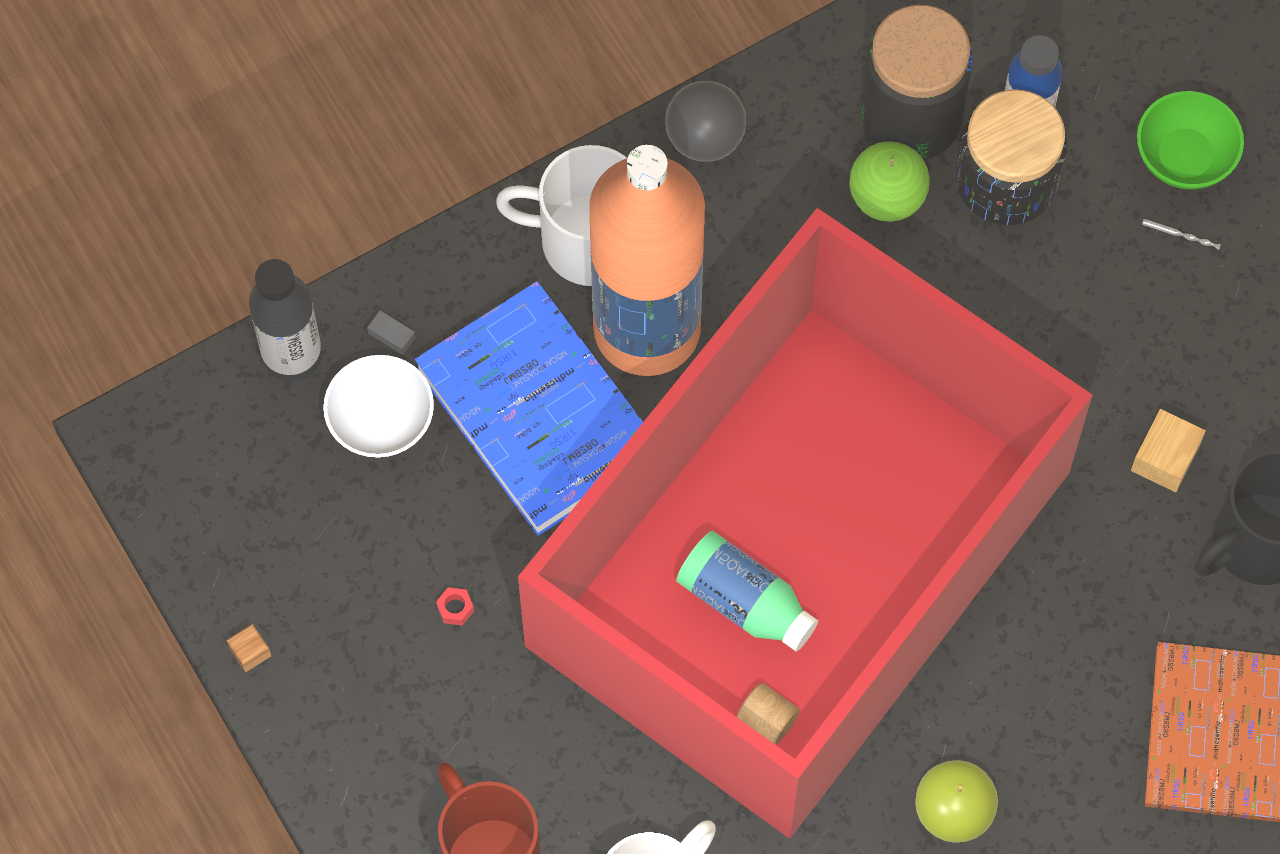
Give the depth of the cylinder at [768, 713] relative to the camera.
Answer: approximately 2.90m
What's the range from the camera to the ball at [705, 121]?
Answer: approximately 3.06m
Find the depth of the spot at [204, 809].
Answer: approximately 3.70m
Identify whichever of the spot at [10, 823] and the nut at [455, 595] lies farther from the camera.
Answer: the spot at [10, 823]
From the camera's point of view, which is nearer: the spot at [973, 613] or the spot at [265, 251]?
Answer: the spot at [973, 613]
